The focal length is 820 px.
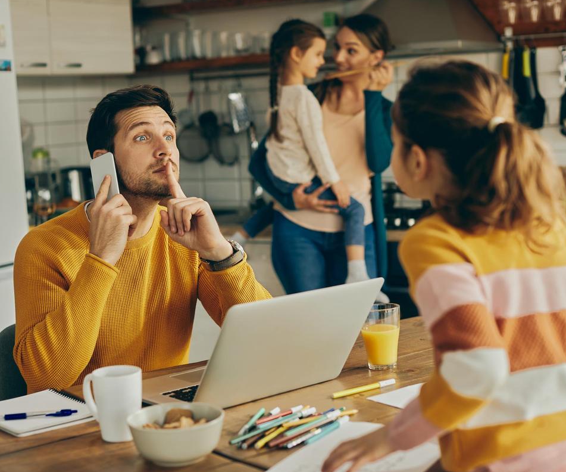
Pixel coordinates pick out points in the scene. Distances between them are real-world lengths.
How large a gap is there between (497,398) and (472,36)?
2843 mm

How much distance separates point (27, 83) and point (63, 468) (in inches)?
137

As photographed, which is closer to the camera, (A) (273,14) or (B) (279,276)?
(B) (279,276)

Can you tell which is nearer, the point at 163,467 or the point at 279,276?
the point at 163,467

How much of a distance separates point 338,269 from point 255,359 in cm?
175

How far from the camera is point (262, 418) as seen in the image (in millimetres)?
1206

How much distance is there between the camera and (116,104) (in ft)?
5.78

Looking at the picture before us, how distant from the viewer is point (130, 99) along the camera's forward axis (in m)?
1.76

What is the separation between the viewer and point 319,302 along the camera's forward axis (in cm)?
129

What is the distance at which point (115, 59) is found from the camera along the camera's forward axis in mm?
4203

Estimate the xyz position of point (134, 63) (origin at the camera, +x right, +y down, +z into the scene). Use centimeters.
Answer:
(-79, -91, 434)

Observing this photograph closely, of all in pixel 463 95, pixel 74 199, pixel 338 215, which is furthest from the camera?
pixel 74 199

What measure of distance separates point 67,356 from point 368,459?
2.50ft

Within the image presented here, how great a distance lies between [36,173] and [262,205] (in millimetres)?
1112

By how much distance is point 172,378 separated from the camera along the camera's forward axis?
144 centimetres

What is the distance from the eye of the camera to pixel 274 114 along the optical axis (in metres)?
3.04

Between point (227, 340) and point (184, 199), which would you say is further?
point (184, 199)

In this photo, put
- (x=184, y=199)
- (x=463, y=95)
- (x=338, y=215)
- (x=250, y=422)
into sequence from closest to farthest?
(x=463, y=95) < (x=250, y=422) < (x=184, y=199) < (x=338, y=215)

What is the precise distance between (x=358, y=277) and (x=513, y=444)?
193cm

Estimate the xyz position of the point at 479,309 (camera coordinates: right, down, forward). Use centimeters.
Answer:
(21, 8, 88)

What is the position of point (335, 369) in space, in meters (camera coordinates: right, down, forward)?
(0.09, 0.23, 1.43)

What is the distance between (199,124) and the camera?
14.3 ft

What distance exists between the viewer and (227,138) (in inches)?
169
